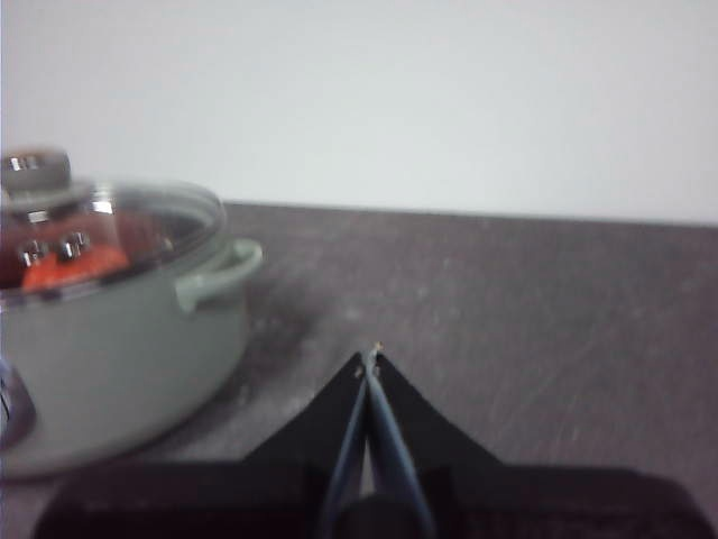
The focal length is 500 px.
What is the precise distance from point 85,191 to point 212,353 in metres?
0.146

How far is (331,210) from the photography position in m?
0.823

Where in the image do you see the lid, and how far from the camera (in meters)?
(107, 230), 0.421 meters

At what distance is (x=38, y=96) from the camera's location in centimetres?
89.3

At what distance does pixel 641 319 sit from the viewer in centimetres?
48.4

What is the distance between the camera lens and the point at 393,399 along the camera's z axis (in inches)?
4.00

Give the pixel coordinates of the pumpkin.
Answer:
[77,266]

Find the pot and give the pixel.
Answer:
[125,349]

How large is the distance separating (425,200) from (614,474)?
0.765m

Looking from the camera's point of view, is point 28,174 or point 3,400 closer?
point 3,400

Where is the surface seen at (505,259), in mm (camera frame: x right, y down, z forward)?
(168, -10, 619)

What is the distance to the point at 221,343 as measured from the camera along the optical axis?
0.365 meters

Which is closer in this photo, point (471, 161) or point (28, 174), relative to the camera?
point (28, 174)

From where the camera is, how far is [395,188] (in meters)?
0.814

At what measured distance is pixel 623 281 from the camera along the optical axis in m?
0.557

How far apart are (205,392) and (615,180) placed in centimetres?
62.4

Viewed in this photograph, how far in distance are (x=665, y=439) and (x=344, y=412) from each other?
33.5 cm

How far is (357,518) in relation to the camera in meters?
0.082

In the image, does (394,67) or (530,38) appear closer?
(530,38)

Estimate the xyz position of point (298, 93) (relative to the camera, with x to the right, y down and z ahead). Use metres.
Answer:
(-0.107, -0.271, 0.788)
